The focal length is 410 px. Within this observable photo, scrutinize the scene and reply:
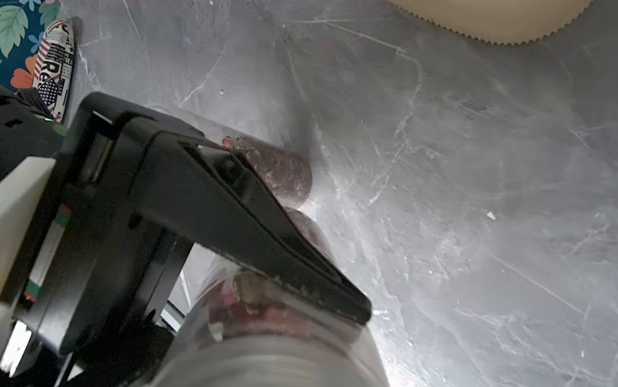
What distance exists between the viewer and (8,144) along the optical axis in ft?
0.465

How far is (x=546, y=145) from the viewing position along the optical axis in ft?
1.068

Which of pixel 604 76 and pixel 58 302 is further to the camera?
pixel 604 76

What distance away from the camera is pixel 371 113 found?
38.0cm

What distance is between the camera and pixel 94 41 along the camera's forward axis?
554 millimetres

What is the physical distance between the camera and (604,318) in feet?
0.995

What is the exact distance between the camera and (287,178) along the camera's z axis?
35.9 centimetres

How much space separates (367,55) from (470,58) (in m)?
0.085

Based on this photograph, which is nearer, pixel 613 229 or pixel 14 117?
pixel 14 117

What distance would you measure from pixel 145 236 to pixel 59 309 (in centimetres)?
3.4

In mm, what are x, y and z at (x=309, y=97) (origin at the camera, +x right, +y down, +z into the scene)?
(-1, -88, 407)

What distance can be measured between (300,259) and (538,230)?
251 millimetres

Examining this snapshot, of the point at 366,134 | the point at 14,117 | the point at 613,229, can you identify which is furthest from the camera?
the point at 366,134

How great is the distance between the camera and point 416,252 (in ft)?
1.163

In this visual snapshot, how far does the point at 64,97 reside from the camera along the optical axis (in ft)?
1.821

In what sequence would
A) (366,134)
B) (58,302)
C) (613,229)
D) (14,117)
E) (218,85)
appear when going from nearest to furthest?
(58,302)
(14,117)
(613,229)
(366,134)
(218,85)

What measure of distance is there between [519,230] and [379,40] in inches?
7.34

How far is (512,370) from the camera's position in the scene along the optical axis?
321mm

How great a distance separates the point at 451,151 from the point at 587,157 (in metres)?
0.086

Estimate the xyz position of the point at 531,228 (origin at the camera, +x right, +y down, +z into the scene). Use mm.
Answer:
(158, 23, 324)

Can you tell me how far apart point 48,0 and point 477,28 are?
67.6 cm

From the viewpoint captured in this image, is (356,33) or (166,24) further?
(166,24)

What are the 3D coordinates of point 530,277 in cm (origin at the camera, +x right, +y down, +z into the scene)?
(15.6, 5.6, 32.2)
